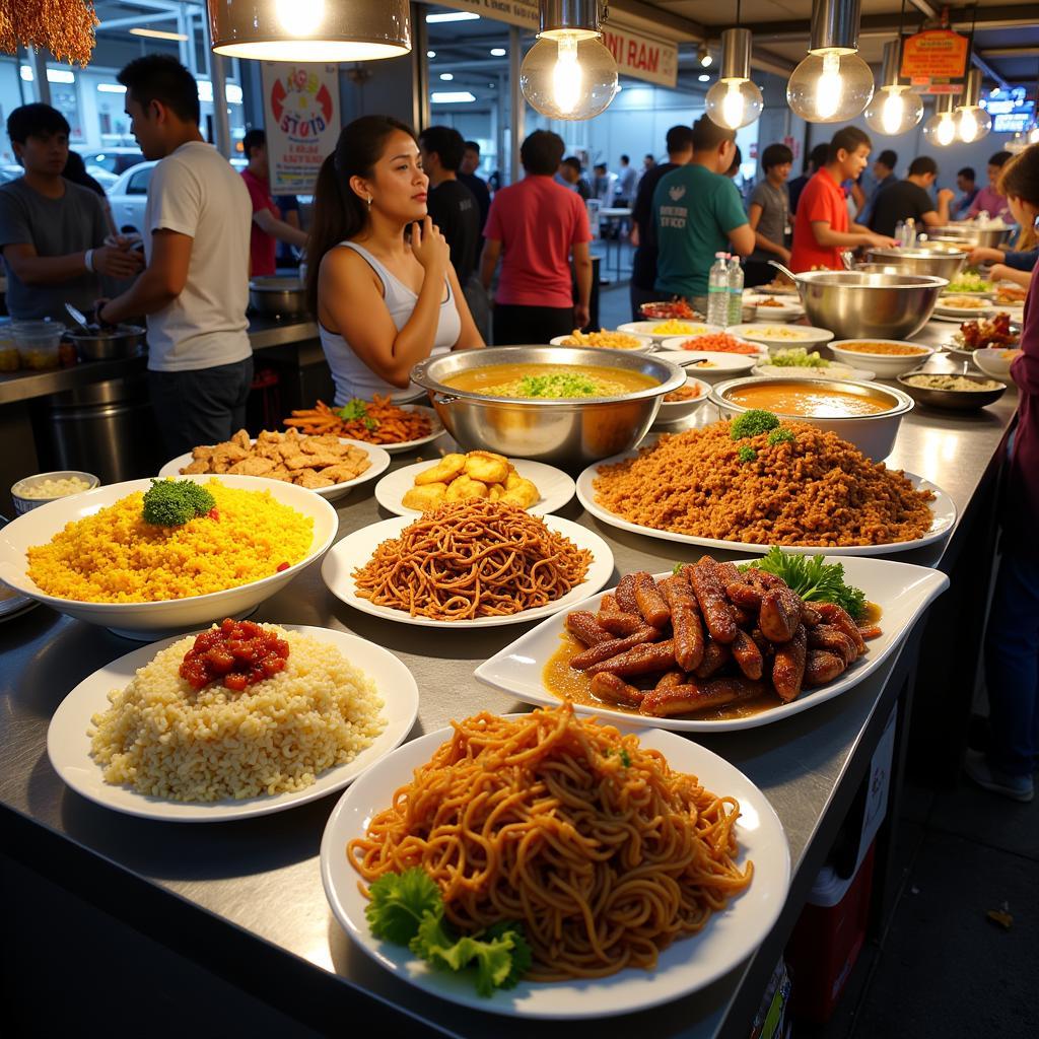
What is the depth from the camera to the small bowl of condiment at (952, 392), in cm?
317.2
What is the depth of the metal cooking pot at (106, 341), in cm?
431.6
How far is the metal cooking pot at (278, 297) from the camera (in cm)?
548.8
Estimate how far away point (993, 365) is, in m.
3.498
